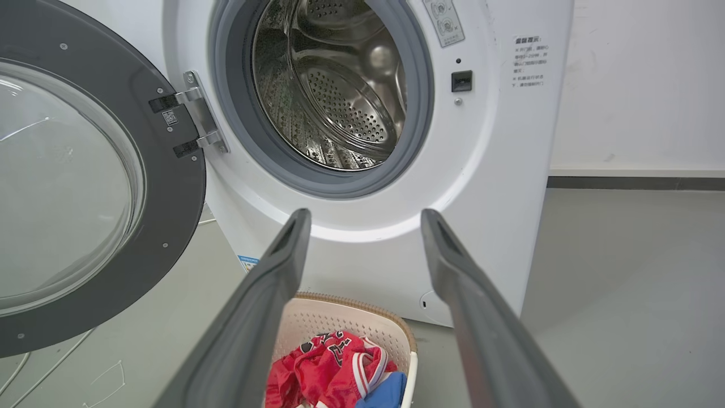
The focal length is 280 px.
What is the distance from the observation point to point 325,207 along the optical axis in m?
0.506

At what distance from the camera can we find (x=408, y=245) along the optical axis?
463mm

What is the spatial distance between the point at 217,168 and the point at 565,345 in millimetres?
741

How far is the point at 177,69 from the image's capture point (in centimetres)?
45.0

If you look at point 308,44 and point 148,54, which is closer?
point 148,54

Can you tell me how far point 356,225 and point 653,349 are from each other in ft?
1.903

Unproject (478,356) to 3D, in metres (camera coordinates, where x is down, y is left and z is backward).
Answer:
(0.036, -0.028, -0.064)

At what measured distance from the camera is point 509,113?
303 mm

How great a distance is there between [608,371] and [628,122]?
665mm

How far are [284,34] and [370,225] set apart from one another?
1.856 feet

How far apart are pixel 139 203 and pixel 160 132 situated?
117 millimetres

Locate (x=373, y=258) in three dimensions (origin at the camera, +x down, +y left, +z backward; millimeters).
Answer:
(105, -24, -510)

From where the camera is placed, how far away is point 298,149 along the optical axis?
57.5cm

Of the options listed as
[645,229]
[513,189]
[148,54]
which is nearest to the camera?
[513,189]

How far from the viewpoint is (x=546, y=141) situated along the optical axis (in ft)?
1.003

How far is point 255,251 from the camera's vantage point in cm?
63.4

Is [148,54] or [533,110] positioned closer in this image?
[533,110]

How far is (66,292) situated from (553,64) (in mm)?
709

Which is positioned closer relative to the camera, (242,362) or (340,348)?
(242,362)

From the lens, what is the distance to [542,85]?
0.278m

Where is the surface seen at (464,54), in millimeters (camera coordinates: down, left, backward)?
(-161, -114, -304)

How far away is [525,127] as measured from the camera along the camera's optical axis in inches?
12.01

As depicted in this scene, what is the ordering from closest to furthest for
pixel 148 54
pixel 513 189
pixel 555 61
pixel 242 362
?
pixel 242 362, pixel 555 61, pixel 513 189, pixel 148 54
